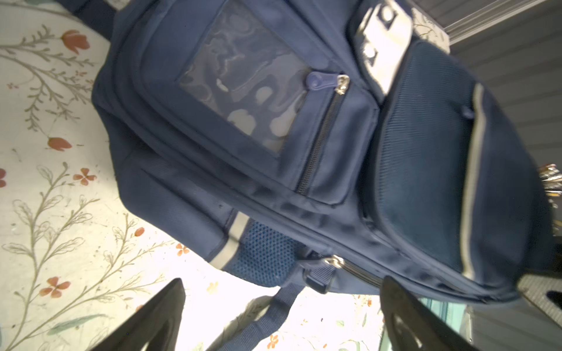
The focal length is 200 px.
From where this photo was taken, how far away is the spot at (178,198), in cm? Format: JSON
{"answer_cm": 14.1}

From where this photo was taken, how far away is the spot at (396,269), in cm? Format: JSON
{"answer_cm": 16.9}

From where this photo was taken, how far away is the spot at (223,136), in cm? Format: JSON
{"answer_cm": 12.8}

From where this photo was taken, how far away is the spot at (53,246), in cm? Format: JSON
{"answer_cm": 14.1}

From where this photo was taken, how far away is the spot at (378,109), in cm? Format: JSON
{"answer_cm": 18.7}

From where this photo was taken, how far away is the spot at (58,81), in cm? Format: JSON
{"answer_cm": 14.5}

